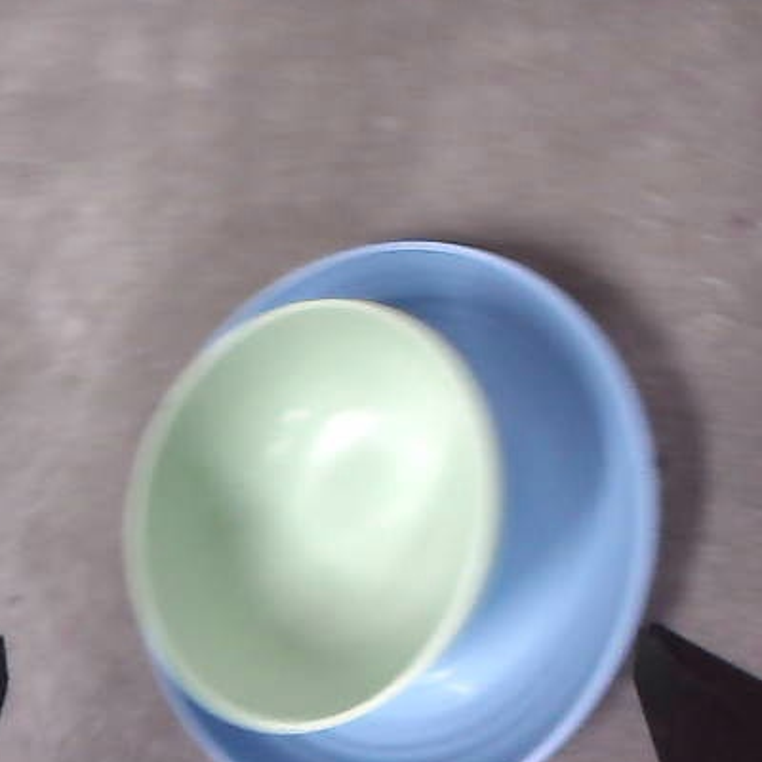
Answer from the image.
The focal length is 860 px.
remaining stroke from the gripper tips to the green bowl at (x=305, y=509) - 7.9 in
